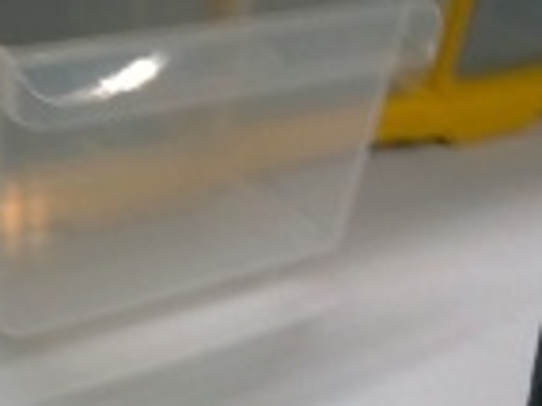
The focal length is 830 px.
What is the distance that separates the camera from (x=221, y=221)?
23.3cm

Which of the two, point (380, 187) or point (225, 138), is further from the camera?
point (380, 187)

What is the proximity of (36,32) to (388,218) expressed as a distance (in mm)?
155

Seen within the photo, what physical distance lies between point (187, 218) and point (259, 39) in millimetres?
55

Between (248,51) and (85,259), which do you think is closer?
(248,51)

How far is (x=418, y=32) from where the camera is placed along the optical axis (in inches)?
8.96

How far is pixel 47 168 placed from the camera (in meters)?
0.190

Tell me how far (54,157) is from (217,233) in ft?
0.200

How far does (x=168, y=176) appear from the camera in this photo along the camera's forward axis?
0.213 m

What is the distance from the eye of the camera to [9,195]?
18.9 centimetres

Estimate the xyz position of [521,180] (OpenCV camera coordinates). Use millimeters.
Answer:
(102, -9, 385)

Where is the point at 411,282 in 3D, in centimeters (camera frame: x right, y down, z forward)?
(4.6, 2.8, 30.3)

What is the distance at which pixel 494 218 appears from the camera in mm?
351

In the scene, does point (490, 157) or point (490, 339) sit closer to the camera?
point (490, 339)

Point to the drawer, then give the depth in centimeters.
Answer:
[161,111], 19.8 centimeters

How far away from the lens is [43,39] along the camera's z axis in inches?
10.10

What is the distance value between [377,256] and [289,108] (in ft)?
0.347

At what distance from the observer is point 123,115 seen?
182mm
